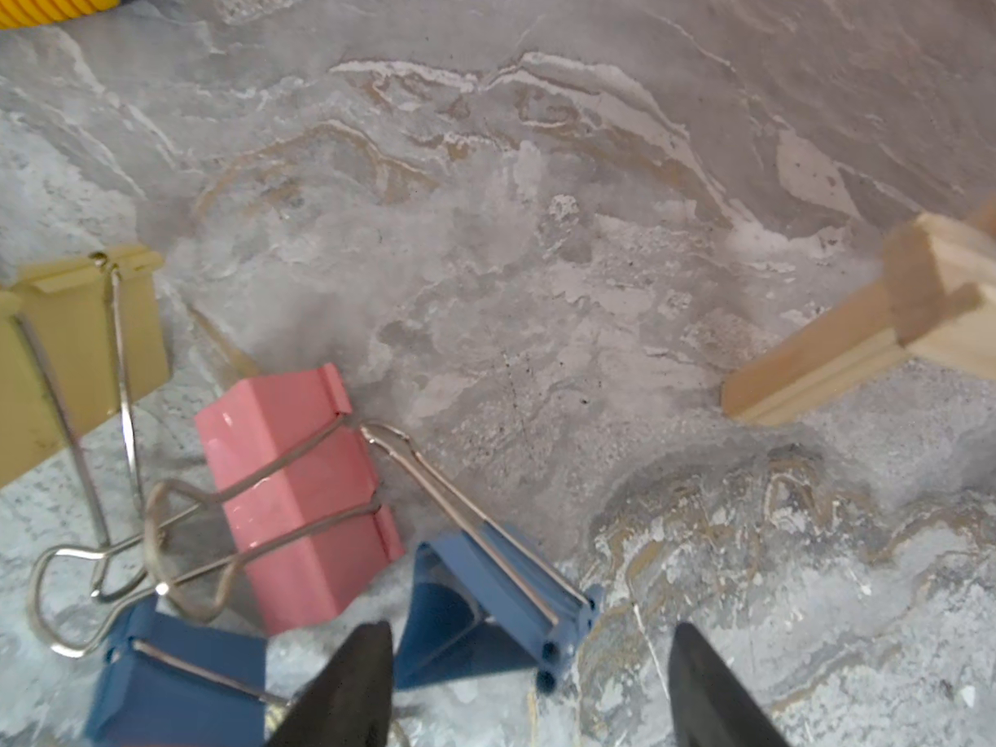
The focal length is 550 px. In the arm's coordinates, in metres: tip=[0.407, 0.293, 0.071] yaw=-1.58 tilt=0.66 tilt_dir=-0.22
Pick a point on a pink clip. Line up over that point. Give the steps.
Pink clip: pixel (309, 579)
Spot straight below the gripper: (529, 641)
Gap right in the image ~ -0.044 m
Gap up in the image ~ 0.007 m
Image right, in the arm's axes = (cos(yaw), sin(yaw)) = (cos(-1.58), sin(-1.58)) = (-0.009, -1.000)
Image up, in the arm's axes = (-sin(yaw), cos(yaw)) = (1.000, -0.009)
Move = gap right * image right + gap up * image up = -0.044 * (-0.009, -1.000) + 0.007 * (1.000, -0.009) = (0.007, 0.044) m
New position = tip + move = (0.407, 0.293) + (0.007, 0.044) = (0.414, 0.337) m
Length of the move = sqrt(0.007**2 + 0.044**2) = 0.045 m
Lined up to begin with (within 0.02 m)? 0.045 >= 0.02, so no
